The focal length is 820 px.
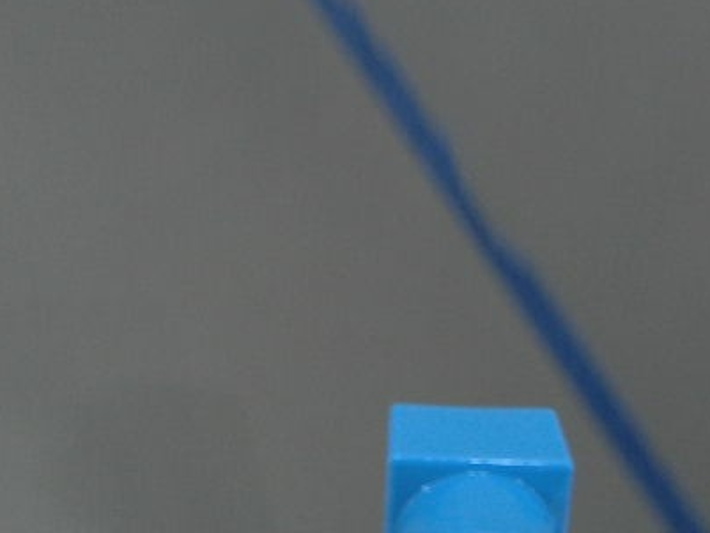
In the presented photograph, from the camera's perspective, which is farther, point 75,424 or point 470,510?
point 75,424

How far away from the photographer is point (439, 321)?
248 mm

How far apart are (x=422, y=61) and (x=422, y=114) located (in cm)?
1.6

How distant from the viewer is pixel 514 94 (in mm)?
247

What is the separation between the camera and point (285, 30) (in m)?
0.245

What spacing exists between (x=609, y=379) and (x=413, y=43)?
11.9cm

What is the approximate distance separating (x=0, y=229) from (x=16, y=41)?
0.178 ft

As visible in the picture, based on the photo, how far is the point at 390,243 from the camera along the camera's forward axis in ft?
0.811

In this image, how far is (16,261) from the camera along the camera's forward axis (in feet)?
0.803

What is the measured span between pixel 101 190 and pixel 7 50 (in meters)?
0.048

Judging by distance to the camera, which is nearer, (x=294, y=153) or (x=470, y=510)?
(x=470, y=510)

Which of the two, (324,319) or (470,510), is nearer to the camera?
(470,510)

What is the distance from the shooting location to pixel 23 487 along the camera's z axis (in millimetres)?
246

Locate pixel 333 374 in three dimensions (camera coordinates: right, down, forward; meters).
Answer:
(-0.006, 0.032, 0.248)

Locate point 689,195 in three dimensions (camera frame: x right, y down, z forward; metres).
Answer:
(0.103, -0.022, 0.249)

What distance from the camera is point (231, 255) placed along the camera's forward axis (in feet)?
0.807

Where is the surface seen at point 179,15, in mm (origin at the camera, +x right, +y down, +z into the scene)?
(-51, -74, 244)

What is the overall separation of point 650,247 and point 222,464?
145mm

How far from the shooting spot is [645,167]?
0.248 m

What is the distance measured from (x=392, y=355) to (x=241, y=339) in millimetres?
45

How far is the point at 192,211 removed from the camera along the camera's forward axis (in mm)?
245
